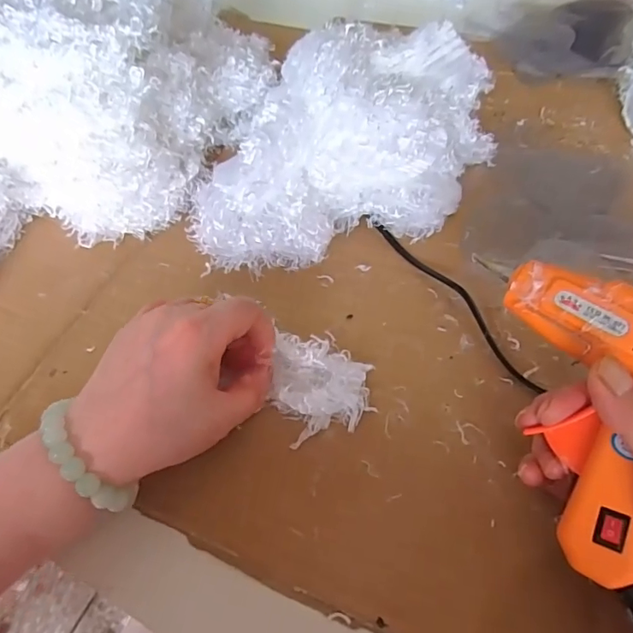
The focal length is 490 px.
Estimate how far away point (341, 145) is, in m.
0.312
